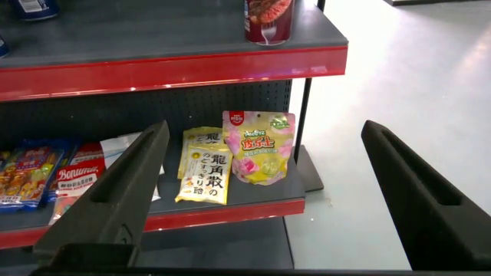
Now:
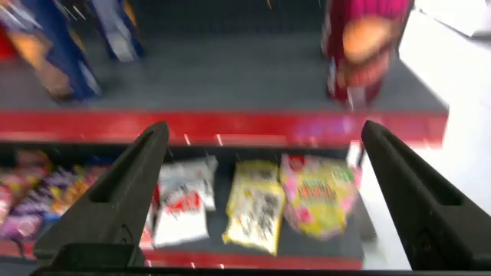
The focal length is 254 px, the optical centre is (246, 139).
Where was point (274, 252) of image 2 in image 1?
[224, 204]
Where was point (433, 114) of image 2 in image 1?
[335, 46]
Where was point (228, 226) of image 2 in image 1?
[180, 189]
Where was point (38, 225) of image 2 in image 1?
out of view
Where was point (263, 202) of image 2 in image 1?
[211, 162]
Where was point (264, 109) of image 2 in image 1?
[187, 52]
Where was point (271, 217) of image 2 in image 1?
[220, 174]
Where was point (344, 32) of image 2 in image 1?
out of view
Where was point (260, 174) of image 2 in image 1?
[207, 138]
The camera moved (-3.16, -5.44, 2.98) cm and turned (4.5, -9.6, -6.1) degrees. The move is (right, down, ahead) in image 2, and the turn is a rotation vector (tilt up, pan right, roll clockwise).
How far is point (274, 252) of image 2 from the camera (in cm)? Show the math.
In image 1: (224, 204)
Lens distortion: small
With the camera's turn undone = (224, 204) rotated by (-4.5, 9.6, 6.1) degrees = (259, 225)
Shift in y = 225 − 252 = -27 px
Pixels from centre = 225 − 139 = 86 px
Depth = (focal length × move down − pixels from centre × move ahead) ÷ shift = (254 × (-5.44) − 86 × 2.98) ÷ (-27) = (-1381.76 − 256.28) ÷ (-27) = -1638.04 ÷ (-27) = 60.7 cm
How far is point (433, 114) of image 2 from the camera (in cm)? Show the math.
In image 1: (335, 46)
Lens distortion: small
With the camera's turn undone = (335, 46) rotated by (-4.5, 9.6, 6.1) degrees = (392, 74)
Shift in x = 392 − 433 = -41 px
Pixels from centre = 392 − 246 = 146 px
Depth = (focal length × move right − pixels from centre × move ahead) ÷ shift = (254 × (-3.16) − 146 × 2.98) ÷ (-41) = (-802.64 − 435.08) ÷ (-41) = -1237.72 ÷ (-41) = 30.2 cm
